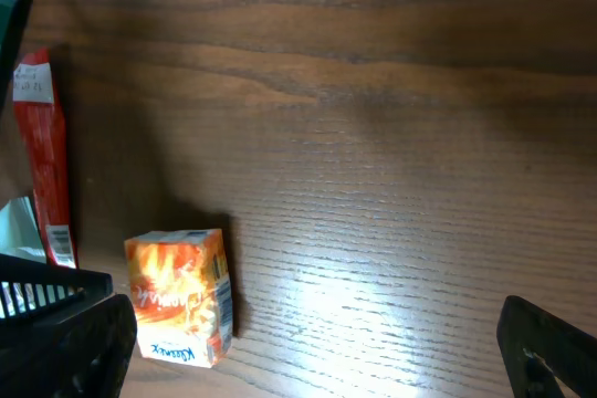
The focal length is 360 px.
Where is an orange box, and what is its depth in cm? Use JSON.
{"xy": [179, 280], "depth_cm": 19.4}
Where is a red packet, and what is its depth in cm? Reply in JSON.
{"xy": [37, 105], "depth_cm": 22.9}
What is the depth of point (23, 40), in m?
0.246
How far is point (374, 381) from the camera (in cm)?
19.7
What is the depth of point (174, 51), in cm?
21.1
